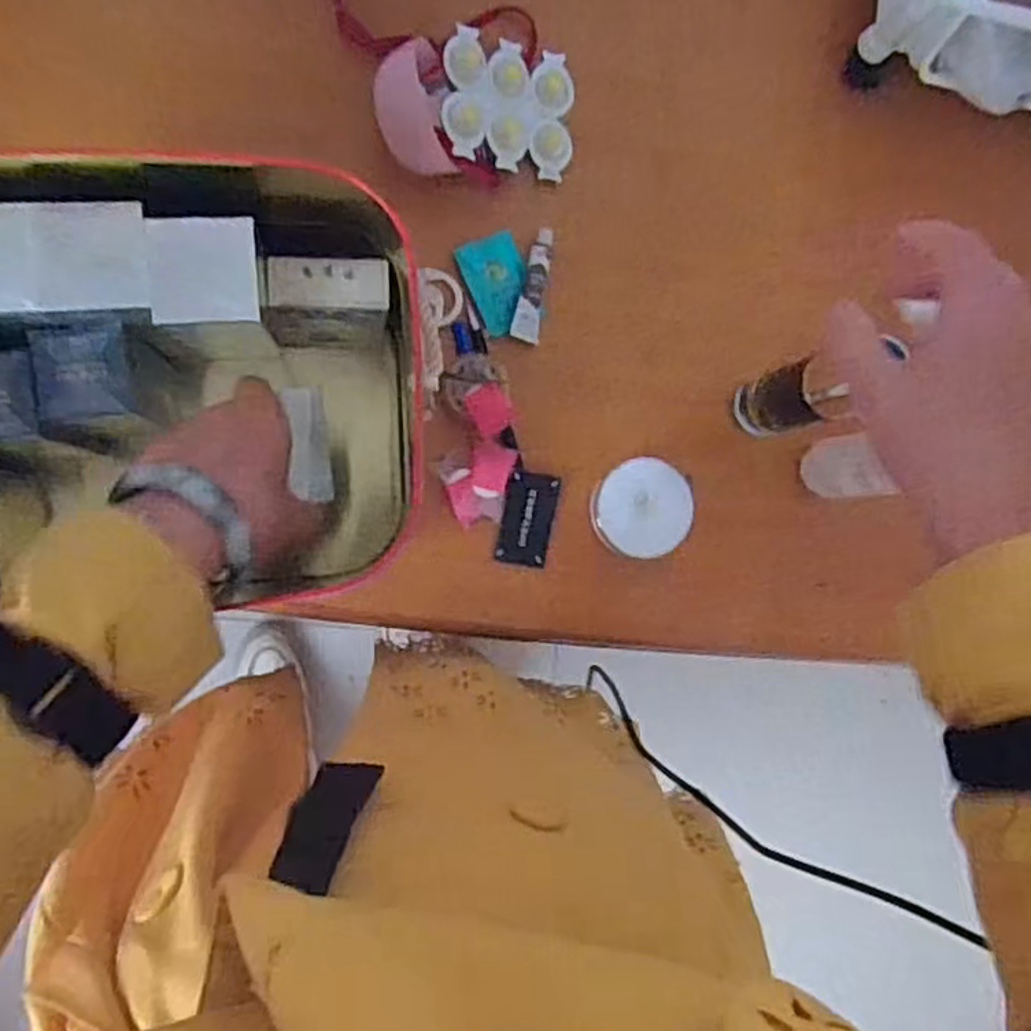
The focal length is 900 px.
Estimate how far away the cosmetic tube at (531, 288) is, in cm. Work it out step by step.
Edge pixels: (546, 228), (522, 343)
Actual size ≈ 8.7 cm
Apparent size = √((546 - 522)² + (343 - 228)²) = 117 px
Depth = focal length · actual size / apparent size = 900 · 8.7 / 117 = 66.9 cm
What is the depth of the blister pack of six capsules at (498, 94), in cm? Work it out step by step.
Edge pixels: (457, 25), (558, 182)
Actual size ≈ 13.9 cm
Apparent size = √((558 - 457)² + (182 - 25)²) = 187 px
Depth = focal length · actual size / apparent size = 900 · 13.9 / 187 = 66.9 cm
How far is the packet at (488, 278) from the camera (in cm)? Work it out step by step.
Edge pixels: (464, 242), (507, 336)
Actual size ≈ 7.6 cm
Apparent size = √((507 - 464)² + (336 - 242)²) = 103 px
Depth = focal length · actual size / apparent size = 900 · 7.6 / 103 = 66.4 cm
